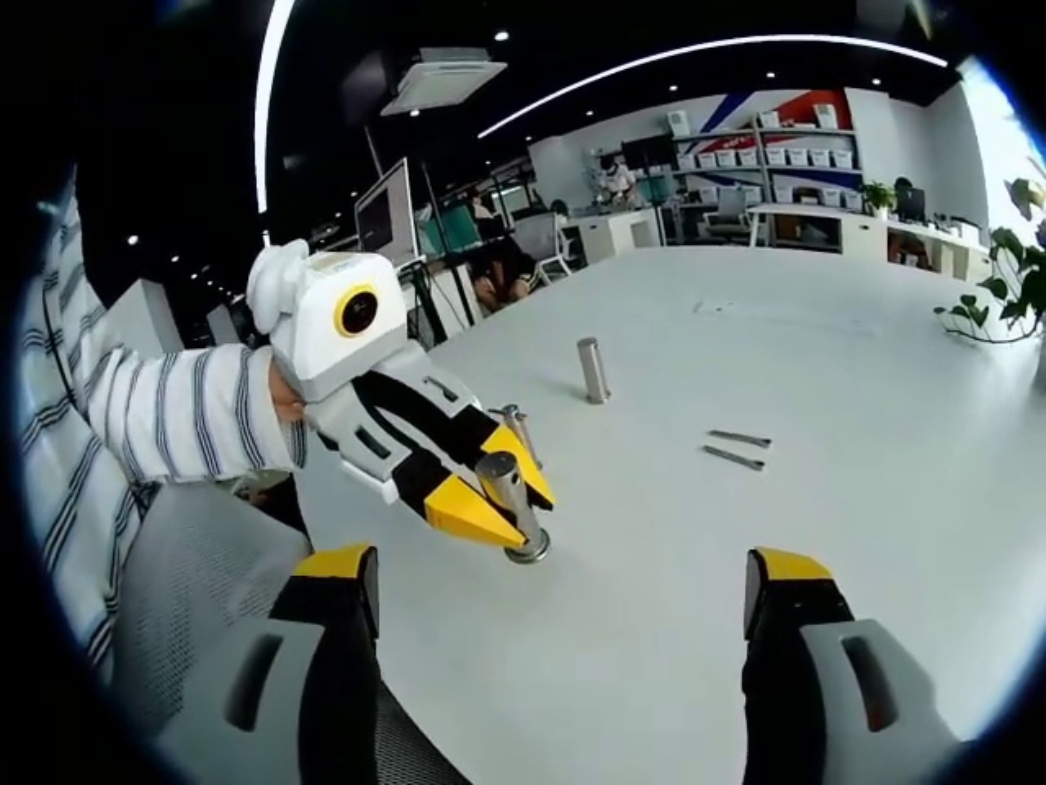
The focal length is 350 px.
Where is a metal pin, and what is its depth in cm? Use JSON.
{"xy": [594, 372], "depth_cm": 33.2}
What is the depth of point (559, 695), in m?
0.128
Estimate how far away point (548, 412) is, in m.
0.360
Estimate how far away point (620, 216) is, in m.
3.200
